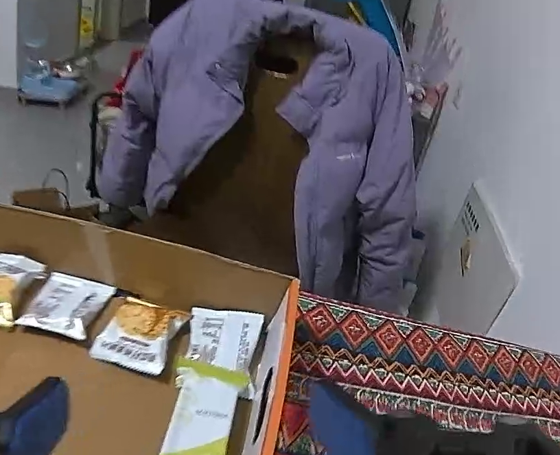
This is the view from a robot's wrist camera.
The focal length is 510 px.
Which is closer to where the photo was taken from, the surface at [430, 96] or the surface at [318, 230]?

the surface at [318, 230]

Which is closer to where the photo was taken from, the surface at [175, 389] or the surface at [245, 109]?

the surface at [175, 389]

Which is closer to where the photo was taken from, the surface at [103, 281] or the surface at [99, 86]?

the surface at [103, 281]

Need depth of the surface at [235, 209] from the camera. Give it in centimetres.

115.2 cm

